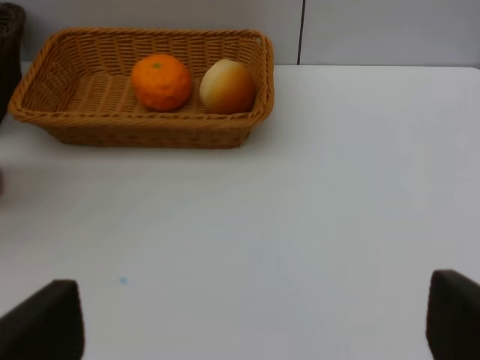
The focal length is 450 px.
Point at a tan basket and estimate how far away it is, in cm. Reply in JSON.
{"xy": [151, 134], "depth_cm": 52.8}
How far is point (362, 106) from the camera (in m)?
0.617
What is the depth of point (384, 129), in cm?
58.2
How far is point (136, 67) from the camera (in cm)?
56.8
